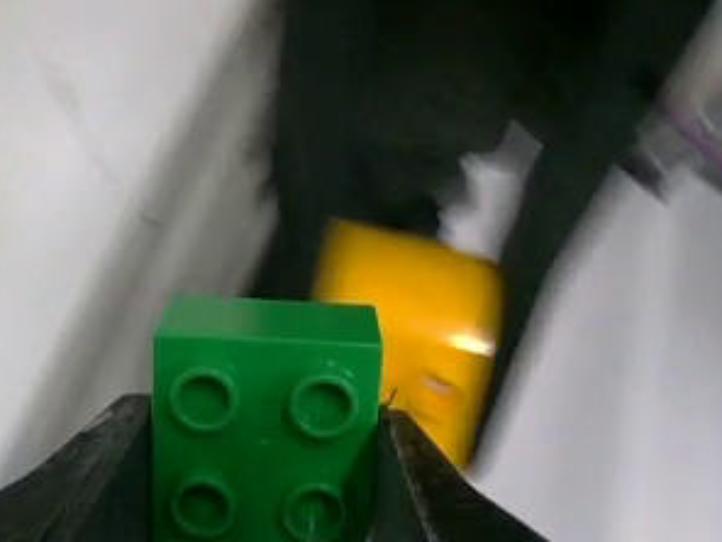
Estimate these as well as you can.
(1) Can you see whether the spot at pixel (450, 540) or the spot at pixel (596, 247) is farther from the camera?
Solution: the spot at pixel (596, 247)
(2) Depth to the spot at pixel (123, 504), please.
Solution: around 4.4 inches
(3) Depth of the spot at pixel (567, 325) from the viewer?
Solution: around 27.5 inches
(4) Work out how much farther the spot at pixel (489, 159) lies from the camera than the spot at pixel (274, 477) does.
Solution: around 3.9 inches
